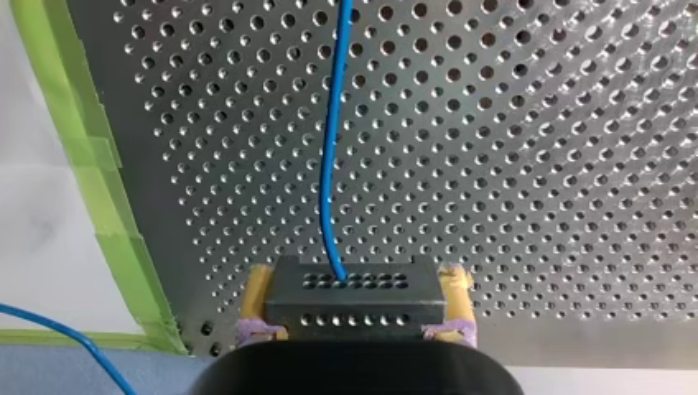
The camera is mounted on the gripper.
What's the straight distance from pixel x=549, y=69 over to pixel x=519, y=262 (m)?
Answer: 0.153 meters
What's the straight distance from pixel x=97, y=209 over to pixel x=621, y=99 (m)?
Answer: 0.390 meters
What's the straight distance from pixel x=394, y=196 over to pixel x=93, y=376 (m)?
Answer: 0.410 meters
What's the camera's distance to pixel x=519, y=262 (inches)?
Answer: 15.3 inches
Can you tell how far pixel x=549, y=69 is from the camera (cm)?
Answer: 30.0 centimeters
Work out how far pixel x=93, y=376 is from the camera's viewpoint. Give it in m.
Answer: 0.546 meters
